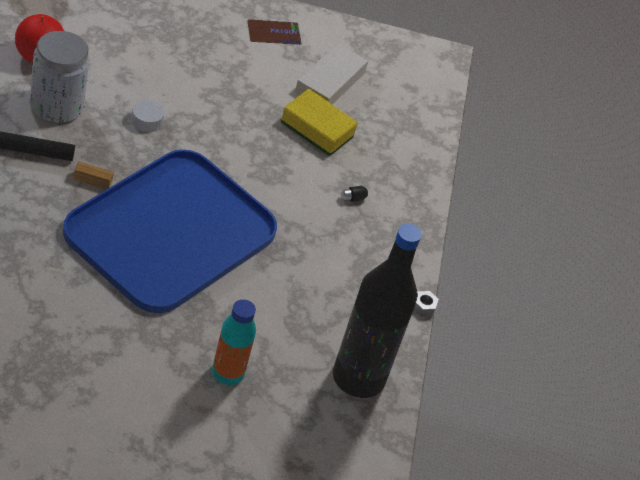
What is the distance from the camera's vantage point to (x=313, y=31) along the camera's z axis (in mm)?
2750

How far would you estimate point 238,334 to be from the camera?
2.16 metres

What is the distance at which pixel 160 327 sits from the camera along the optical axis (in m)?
2.28

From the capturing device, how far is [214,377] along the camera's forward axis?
2239 mm

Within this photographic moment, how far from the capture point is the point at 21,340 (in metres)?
2.22

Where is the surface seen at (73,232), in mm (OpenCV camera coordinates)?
(-351, -11, 2356)

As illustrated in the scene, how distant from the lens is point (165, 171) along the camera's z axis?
8.102ft

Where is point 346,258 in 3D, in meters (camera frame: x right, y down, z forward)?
(0.039, 0.027, 2.429)

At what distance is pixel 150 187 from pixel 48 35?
27.0 centimetres

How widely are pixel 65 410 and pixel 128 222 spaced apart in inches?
13.52

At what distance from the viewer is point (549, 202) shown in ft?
11.93

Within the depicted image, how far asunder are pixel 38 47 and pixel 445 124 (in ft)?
2.19

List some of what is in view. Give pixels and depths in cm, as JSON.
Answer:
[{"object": "plug", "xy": [354, 193], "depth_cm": 249.1}, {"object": "block", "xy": [93, 175], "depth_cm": 241.1}]

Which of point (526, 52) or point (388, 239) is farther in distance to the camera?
point (526, 52)

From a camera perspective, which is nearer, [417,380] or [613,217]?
[417,380]

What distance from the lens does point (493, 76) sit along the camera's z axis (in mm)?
3878

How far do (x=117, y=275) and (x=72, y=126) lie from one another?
298 mm

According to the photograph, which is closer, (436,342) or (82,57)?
(82,57)
